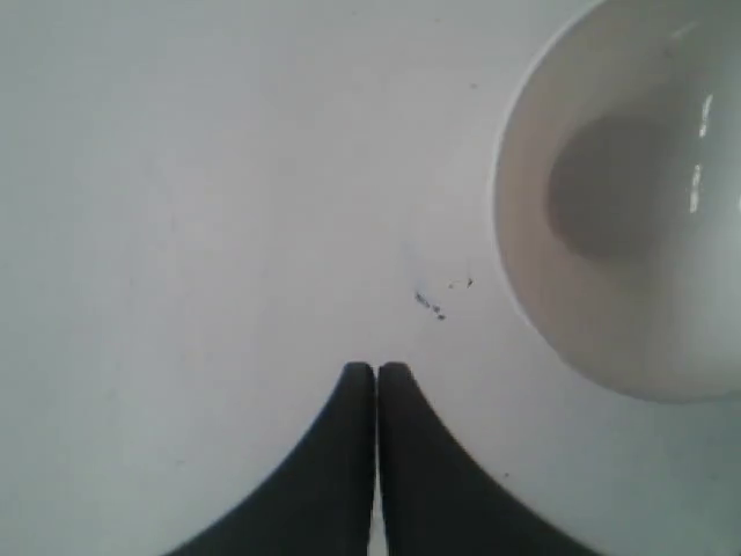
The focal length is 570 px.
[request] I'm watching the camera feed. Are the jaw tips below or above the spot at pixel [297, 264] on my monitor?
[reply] below
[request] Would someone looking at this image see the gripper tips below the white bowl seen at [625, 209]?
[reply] yes
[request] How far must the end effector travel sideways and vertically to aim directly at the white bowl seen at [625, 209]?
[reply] right: 9 cm, up: 1 cm
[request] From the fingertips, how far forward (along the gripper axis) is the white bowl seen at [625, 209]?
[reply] 10 cm
